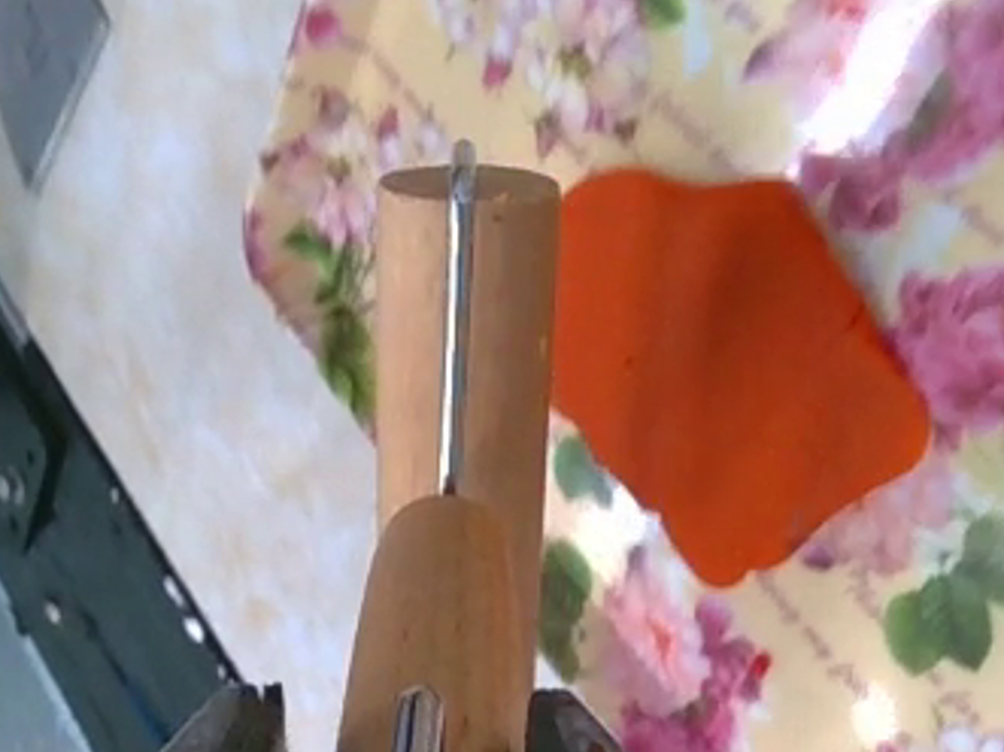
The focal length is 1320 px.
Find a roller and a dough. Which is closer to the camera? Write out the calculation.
Roller: at (465, 329), depth: about 14.9 cm
Dough: at (732, 362), depth: about 25.7 cm
Compare the depths: 14.9 < 25.7
Answer: roller
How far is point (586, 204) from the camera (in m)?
0.277
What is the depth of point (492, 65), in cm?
29.2
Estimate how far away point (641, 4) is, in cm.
25.9
